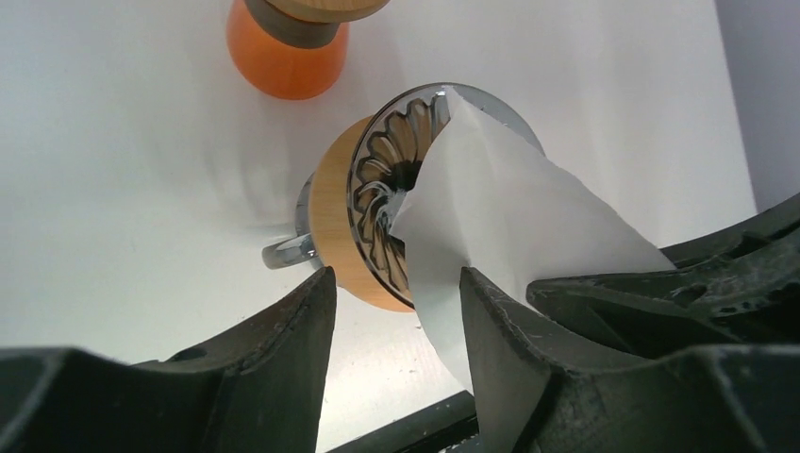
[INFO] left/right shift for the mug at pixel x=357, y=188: left by 0.7 in
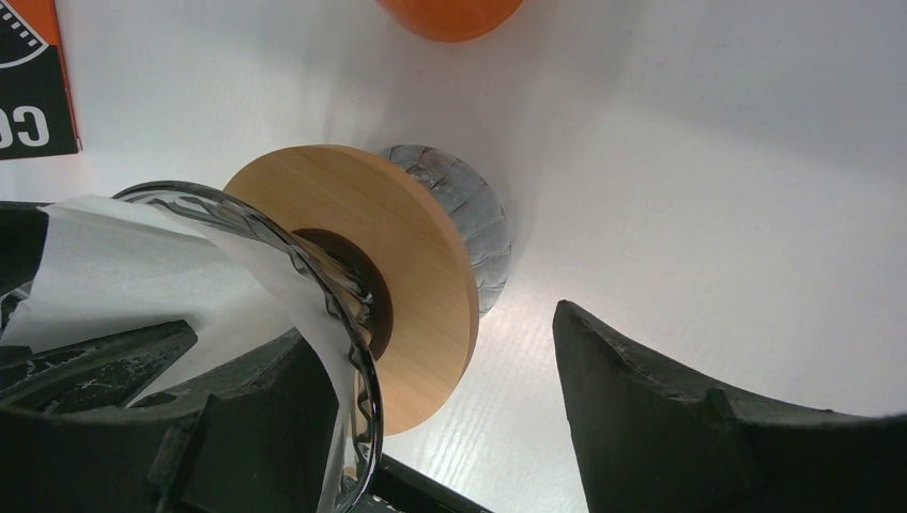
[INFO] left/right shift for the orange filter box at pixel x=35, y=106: left by 11.7 in
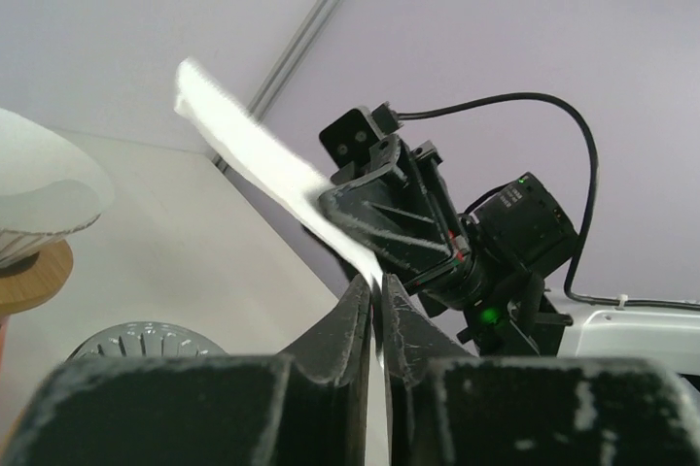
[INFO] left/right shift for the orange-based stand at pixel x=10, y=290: left by 8.5 in
